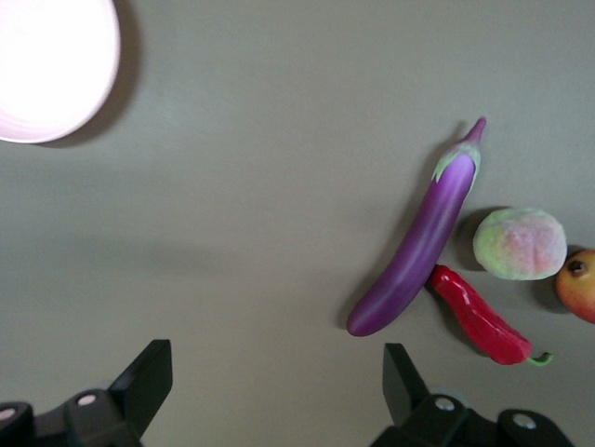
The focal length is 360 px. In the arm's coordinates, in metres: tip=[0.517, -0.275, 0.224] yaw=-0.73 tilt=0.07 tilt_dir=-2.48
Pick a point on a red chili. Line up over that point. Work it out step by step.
Red chili: pixel (488, 331)
Spot straight below the gripper: (293, 252)
Error right in the image ≈ 0.199 m
Error up in the image ≈ -0.078 m
Image right, in the arm's axes = (cos(yaw), sin(yaw)) = (cos(-0.73), sin(-0.73)) = (0.745, -0.667)
Image up, in the arm's axes = (-sin(yaw), cos(yaw)) = (0.667, 0.745)
Move = error right × image right + error up × image up = 0.199 × (0.745, -0.667) + (-0.078) × (0.667, 0.745) = (0.096, -0.191) m
New position = tip + move = (0.517, -0.275) + (0.096, -0.191) = (0.613, -0.466) m
Distance to move = √(0.096² + (-0.191)²) = 0.214 m
Lined up before the move (within 0.02 m)? 0.214 ≥ 0.02, so no
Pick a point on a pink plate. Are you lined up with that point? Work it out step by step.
Pink plate: pixel (59, 44)
Spot straight below the gripper: (293, 252)
Error right in the image ≈ -0.225 m
Error up in the image ≈ 0.214 m
Image right, in the arm's axes = (cos(yaw), sin(yaw)) = (cos(-0.73), sin(-0.73)) = (0.745, -0.667)
Image up, in the arm's axes = (-sin(yaw), cos(yaw)) = (0.667, 0.745)
Move = error right × image right + error up × image up = -0.225 × (0.745, -0.667) + 0.214 × (0.667, 0.745) = (-0.025, 0.310) m
New position = tip + move = (0.517, -0.275) + (-0.025, 0.310) = (0.492, 0.035) m
Distance to move = √((-0.025)² + 0.310²) = 0.311 m
Lined up (within 0.02 m)? 0.311 ≥ 0.02, so no
